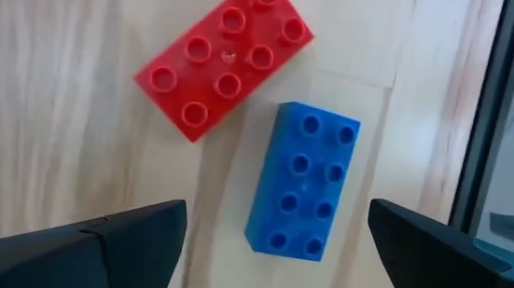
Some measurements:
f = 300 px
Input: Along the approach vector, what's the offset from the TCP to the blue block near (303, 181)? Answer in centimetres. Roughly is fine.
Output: 2 centimetres
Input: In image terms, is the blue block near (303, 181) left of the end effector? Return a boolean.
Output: False
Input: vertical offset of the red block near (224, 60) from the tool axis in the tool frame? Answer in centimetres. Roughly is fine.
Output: Up 5 centimetres
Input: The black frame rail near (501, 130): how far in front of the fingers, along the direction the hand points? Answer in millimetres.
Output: 76 millimetres
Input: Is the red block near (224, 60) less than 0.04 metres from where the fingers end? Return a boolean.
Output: False
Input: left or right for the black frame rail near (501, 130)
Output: Right
